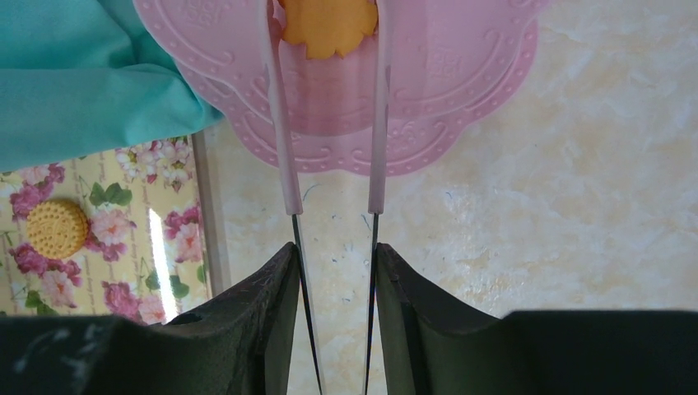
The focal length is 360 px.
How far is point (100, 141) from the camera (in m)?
0.223
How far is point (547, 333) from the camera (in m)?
0.033
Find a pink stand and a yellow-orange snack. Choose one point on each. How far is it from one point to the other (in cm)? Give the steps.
Pink stand: at (461, 74), depth ≈ 15.9 cm
Yellow-orange snack: at (329, 29), depth ≈ 15.0 cm
Difference in the image plane ≈ 6.1 cm
Depth difference = 15.9 - 15.0 = 0.9 cm
Total distance = √(difference in the image plane² + depth difference²) = √(6.1² + 0.9²) = 6.2 cm
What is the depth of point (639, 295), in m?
0.273
